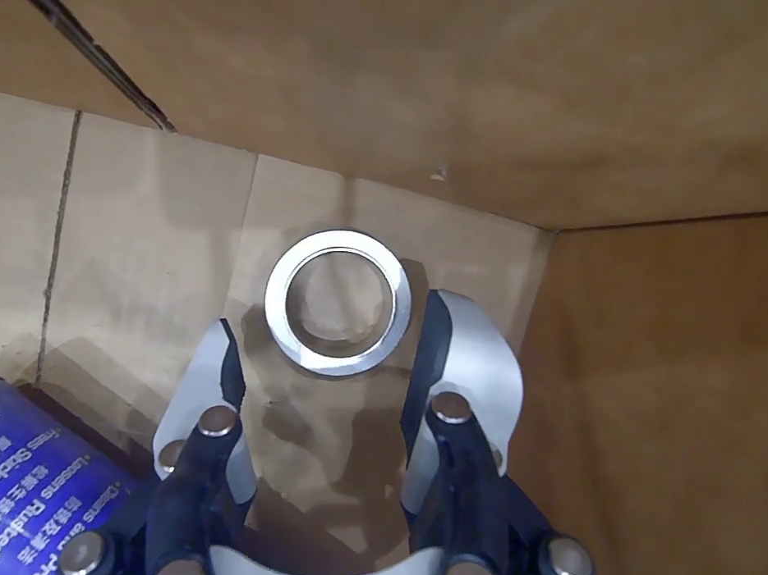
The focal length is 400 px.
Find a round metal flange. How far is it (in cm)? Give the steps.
Location: (315, 246)
Endpoints: (286, 251), (389, 354)
Apparent span = √((389 − 286)² + (354 − 251)²) = 146 px
True span ≈ 5.3 cm
Distance = focal length × true span ÷ apparent span = 400 × 5.3 ÷ 146 = 14.5 cm
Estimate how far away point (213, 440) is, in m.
0.08
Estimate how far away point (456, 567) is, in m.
0.06
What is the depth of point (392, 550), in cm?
17.7
